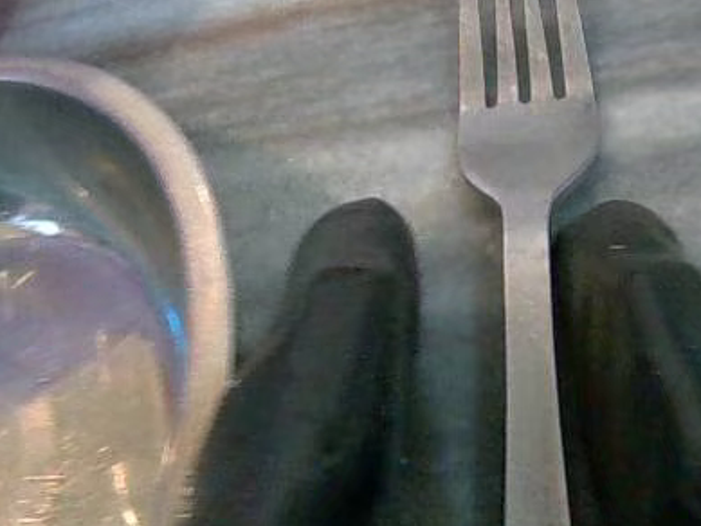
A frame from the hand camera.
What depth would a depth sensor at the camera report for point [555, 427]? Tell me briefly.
8.5 centimetres or so.
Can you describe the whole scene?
A silver fork lies on a greyish, streaked surface with its tines pointing toward the top of the photo. Two dark, rounded gripper fingers reach in from the bottom, one on each side of the fork's handle. On the left is part of a shiny, round object with a pale rim and bright reflections.
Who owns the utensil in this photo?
I can't tell who owns it from the photo.
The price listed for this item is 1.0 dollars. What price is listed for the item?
1.0 dollars
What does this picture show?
It shows a metal fork between two dark gripper fingers, with part of a shiny round object on the left.
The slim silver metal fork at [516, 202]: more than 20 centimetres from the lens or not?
no
